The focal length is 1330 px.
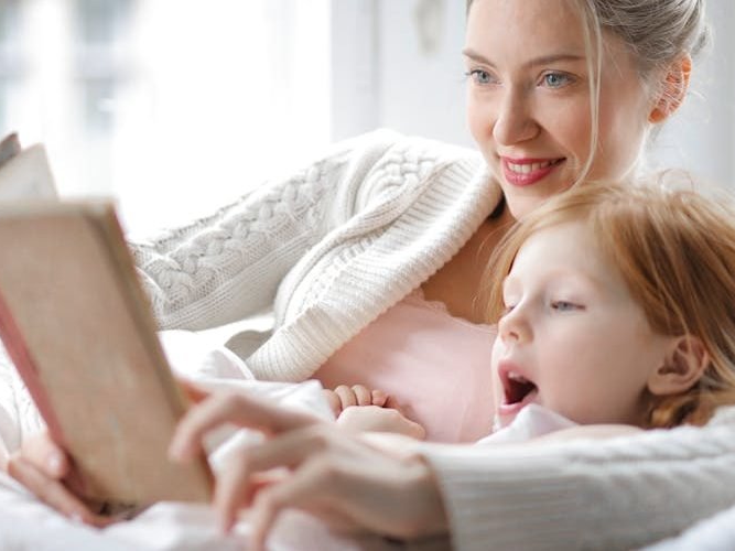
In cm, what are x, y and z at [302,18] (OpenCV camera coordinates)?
(-13, -53, 273)

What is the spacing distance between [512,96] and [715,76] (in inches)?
43.0

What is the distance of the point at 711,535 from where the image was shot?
36.0 inches

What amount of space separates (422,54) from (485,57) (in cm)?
108

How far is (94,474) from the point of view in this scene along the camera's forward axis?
1.00 m

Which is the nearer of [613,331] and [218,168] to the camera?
[613,331]

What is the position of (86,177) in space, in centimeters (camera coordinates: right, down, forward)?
(-56, -20, 266)

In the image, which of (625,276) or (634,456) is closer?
(634,456)

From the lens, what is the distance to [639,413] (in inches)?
47.5

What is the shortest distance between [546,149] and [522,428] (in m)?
0.49

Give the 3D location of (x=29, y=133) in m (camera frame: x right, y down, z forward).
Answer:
(-0.67, -0.28, 2.62)

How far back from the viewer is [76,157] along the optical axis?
2648 millimetres

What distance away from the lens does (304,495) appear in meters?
0.85

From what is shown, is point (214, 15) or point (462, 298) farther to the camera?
point (214, 15)

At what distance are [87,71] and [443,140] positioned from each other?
0.72 metres

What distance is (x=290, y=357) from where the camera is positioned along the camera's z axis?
5.15ft

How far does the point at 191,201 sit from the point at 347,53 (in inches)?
17.3

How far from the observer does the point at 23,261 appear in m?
0.88

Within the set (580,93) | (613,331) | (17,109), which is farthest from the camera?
(17,109)

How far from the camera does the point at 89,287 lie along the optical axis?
86cm

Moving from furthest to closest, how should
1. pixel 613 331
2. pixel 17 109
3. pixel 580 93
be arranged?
pixel 17 109
pixel 580 93
pixel 613 331

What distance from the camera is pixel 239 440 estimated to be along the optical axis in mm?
1084

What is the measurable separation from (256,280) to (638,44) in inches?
22.5
